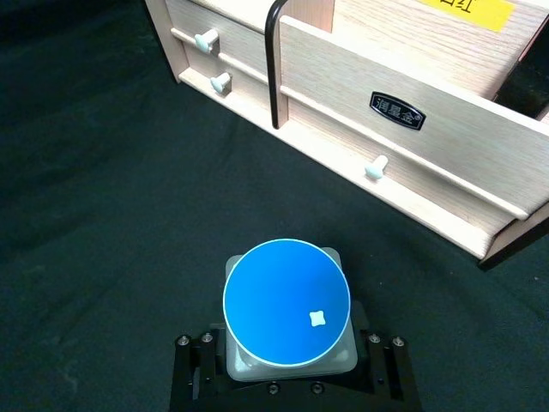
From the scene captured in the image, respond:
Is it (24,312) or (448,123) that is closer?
(448,123)

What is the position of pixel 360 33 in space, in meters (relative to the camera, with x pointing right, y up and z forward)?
(0.058, 0.114, 0.220)

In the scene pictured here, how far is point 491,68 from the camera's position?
0.597 ft

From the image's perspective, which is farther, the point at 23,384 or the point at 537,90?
the point at 23,384

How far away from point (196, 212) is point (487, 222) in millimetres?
179

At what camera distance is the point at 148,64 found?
0.31m

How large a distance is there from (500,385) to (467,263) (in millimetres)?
65

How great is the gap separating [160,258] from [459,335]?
0.18 metres

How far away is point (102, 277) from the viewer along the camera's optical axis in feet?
0.69

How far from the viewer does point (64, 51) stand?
12.91 inches

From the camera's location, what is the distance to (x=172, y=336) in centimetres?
19.1

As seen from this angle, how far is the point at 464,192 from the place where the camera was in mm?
187

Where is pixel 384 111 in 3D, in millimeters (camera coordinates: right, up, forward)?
(60, 51, 179)

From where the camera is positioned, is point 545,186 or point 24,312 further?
point 24,312

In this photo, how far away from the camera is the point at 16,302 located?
0.671 feet

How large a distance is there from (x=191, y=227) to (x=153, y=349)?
0.08 meters

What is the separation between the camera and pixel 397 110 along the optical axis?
174 millimetres
